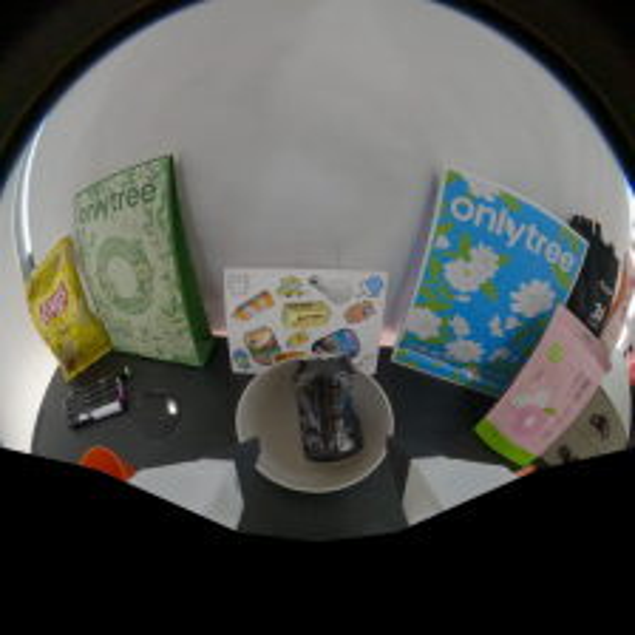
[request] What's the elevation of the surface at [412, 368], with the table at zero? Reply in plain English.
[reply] It's 0 mm up.
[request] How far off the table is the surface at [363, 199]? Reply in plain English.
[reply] Its height is 226 mm.
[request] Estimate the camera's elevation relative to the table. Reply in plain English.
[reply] It's 283 mm up.
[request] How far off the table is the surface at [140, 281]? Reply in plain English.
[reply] Its height is 143 mm.
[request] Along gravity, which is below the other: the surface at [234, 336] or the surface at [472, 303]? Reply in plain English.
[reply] It's the surface at [234, 336].
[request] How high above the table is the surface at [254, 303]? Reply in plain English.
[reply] It's 98 mm up.
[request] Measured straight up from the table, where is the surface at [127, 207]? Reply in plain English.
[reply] Its height is 242 mm.
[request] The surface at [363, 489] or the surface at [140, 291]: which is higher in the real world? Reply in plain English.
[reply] It's the surface at [140, 291].
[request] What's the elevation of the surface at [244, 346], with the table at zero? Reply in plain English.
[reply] Its height is 43 mm.
